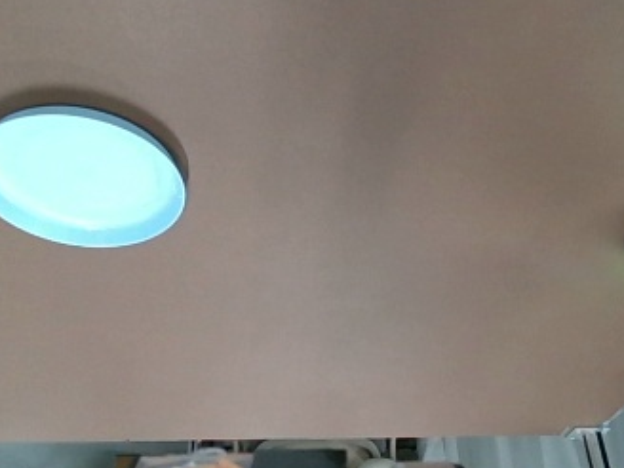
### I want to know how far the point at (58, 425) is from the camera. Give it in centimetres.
Approx. 116.4 cm

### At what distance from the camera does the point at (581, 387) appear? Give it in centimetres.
Approx. 112.0 cm

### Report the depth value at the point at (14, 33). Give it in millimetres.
Approx. 558 mm

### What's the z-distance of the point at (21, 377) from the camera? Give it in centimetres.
Approx. 102.5 cm

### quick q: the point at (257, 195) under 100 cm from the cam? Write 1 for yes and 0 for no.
1

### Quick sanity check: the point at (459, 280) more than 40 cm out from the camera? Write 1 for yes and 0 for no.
1

